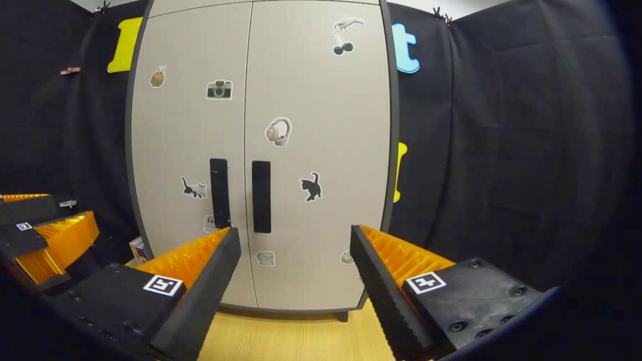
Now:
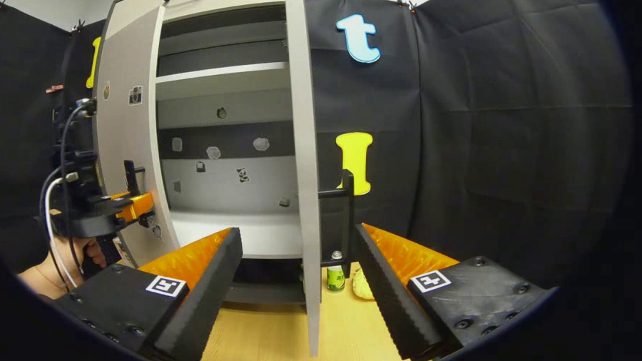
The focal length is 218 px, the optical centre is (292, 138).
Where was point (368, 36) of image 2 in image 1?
[409, 46]
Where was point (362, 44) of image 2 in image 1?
[404, 54]
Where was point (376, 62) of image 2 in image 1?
[415, 73]
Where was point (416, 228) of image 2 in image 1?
[435, 237]
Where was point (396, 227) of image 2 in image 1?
[416, 235]
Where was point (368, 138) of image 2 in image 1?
[403, 148]
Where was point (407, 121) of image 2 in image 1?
[438, 133]
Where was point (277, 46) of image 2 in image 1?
hidden
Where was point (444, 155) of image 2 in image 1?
[467, 167]
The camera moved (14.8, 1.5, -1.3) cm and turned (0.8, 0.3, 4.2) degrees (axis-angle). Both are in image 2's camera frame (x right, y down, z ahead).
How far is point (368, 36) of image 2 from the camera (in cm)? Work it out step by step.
Match in image 1: (409, 46)
Lens distortion: too large to triangulate
Depth by eye ≈ 73.4 cm
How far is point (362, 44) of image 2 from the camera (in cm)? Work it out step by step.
Match in image 1: (404, 54)
Lens distortion: too large to triangulate
Depth by eye ≈ 74.7 cm
